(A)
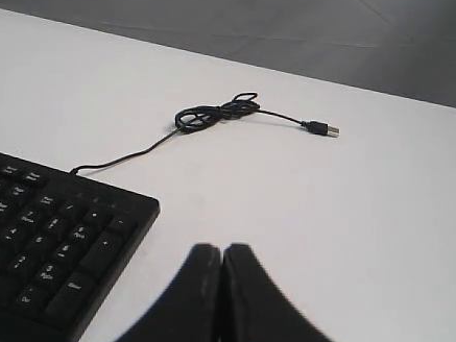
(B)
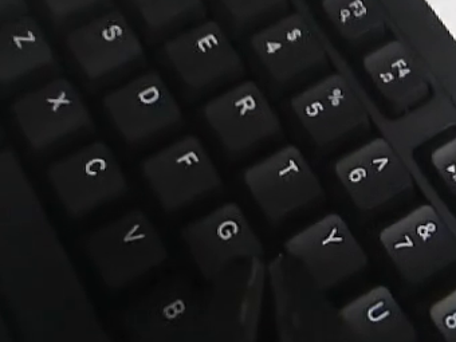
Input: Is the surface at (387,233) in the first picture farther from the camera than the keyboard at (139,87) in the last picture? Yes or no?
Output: Yes.
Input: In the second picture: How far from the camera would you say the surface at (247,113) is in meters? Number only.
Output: 0.15
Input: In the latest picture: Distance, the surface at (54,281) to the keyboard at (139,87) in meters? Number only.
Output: 0.05
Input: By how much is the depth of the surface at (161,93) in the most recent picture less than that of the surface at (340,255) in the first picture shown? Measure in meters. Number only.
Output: 0.24
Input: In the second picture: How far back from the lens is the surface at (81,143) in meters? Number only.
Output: 0.16
